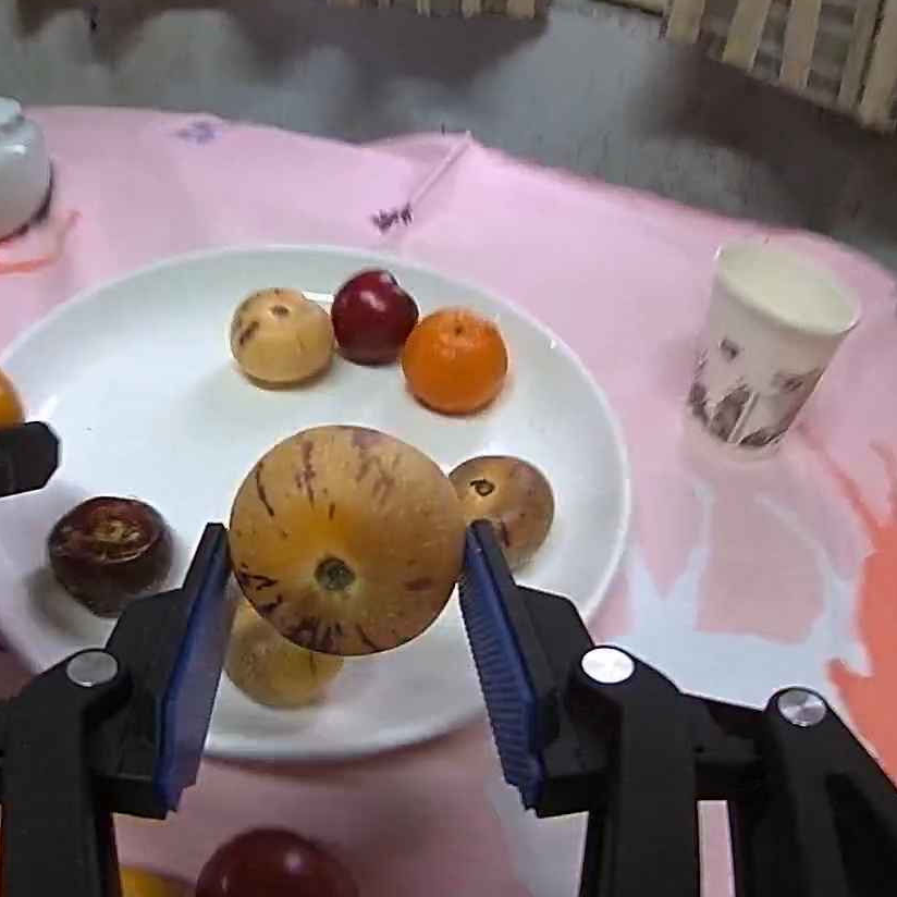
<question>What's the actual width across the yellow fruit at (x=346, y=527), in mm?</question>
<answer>39 millimetres.</answer>
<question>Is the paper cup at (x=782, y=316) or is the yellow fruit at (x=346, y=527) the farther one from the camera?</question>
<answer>The paper cup.</answer>
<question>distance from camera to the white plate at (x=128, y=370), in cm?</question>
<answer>29.8 centimetres.</answer>
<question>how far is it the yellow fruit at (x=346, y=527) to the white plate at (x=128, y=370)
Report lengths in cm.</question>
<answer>22.3 centimetres.</answer>
